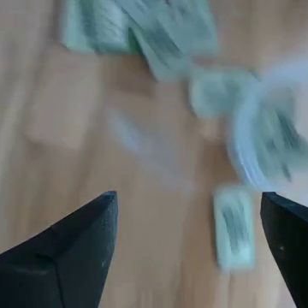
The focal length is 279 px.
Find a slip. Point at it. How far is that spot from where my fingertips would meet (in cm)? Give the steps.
Where the fingertips would meet: at (192, 202), depth ≈ 10.9 cm
Slip: at (236, 227), depth ≈ 22.1 cm
Forward = object depth - fingertip depth = 22.1 - 10.9 = 11.2 cm
Right of the fingertips ≈ 4.6 cm
Down from the fingertips ≈ 3.9 cm
Straight-line distance = √(forward² + right² + down²) = √(11.2² + 4.6² + 3.9²) = 12.7 cm
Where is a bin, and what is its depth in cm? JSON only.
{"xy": [302, 136], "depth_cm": 24.8}
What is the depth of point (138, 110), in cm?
20.9
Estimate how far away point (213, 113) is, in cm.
22.6
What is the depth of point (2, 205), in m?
0.179
